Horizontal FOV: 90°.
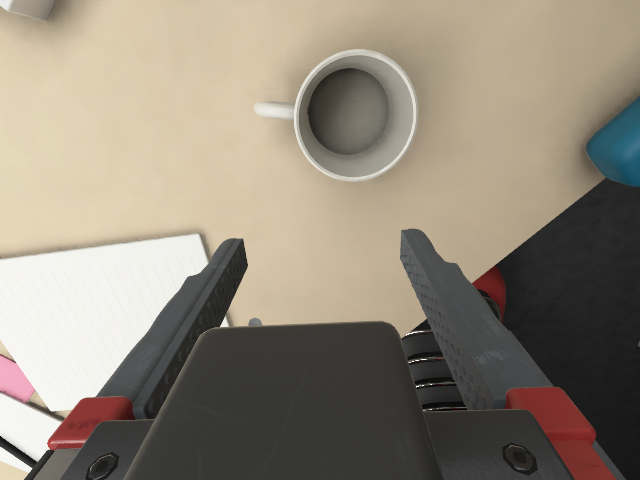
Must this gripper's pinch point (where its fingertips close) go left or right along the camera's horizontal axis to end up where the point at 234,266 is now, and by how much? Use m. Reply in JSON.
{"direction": "left", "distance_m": 0.041}

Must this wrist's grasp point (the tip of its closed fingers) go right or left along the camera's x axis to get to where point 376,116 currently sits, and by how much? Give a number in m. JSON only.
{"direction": "right", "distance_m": 0.054}

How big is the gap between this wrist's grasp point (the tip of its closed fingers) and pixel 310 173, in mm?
194

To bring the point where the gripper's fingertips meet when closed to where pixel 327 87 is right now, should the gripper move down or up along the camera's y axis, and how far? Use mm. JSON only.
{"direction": "up", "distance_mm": 149}

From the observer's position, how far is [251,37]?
0.296 meters

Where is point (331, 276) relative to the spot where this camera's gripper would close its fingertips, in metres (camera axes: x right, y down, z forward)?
(0.013, 0.041, 0.230)

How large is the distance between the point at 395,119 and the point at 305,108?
0.081 metres

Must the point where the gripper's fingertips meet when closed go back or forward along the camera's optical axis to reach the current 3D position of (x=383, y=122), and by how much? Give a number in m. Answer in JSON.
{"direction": "forward", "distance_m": 0.149}

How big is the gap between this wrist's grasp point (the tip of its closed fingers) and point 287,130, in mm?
201

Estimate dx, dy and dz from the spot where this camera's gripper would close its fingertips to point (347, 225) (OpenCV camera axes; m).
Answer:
(0.030, -0.021, 0.202)

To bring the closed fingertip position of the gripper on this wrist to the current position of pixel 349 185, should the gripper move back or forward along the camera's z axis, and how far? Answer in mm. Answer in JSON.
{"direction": "forward", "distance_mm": 182}

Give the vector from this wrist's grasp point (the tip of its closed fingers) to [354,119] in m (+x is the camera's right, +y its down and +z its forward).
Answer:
(0.033, -0.123, 0.149)

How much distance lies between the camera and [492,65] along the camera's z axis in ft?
0.986

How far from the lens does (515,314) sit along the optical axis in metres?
1.309

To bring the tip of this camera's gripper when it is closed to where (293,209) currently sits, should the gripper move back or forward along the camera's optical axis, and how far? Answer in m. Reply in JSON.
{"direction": "forward", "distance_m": 0.195}

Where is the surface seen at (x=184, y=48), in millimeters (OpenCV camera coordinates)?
(-126, -179, 301)

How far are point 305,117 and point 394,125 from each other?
0.262 ft

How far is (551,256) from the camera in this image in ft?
3.930

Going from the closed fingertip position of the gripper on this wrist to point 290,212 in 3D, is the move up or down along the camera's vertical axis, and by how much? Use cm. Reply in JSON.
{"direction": "up", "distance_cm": 3.6}

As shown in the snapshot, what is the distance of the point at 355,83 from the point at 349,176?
111 millimetres
